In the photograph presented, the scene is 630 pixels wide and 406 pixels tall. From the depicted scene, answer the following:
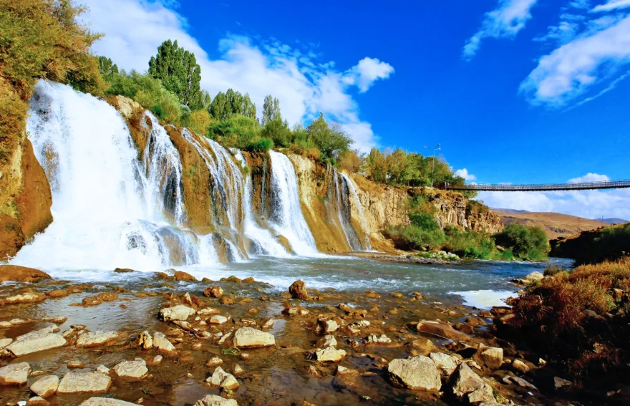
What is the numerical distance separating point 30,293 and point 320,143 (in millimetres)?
28383

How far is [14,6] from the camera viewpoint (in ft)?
42.8

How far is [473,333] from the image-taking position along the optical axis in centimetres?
700

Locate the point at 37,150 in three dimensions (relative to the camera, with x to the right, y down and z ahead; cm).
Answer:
(-1138, -214, 1359)

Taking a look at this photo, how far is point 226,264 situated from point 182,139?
8.08m

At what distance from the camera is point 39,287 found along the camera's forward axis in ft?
26.8

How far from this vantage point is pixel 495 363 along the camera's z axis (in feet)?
17.1

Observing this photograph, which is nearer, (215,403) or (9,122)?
(215,403)

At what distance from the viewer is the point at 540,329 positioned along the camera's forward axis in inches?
256

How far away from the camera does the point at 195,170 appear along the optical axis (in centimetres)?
1848

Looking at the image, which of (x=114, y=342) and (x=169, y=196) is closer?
(x=114, y=342)

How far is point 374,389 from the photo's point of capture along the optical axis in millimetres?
4309

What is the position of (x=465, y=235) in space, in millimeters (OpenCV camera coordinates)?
(16853, 3683, 37062)

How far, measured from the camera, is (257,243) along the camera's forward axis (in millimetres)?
19484

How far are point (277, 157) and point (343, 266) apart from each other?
11.9m

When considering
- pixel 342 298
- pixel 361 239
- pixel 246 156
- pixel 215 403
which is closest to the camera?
pixel 215 403

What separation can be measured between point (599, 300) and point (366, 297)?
529 centimetres

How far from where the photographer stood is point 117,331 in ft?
18.0

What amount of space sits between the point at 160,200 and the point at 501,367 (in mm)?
16192

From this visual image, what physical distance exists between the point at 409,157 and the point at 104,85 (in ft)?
134

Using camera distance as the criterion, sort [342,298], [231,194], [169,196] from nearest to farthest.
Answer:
[342,298] < [169,196] < [231,194]

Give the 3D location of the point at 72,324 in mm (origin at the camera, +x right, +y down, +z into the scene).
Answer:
(-4230, 2112, 5785)

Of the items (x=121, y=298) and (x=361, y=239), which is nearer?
(x=121, y=298)
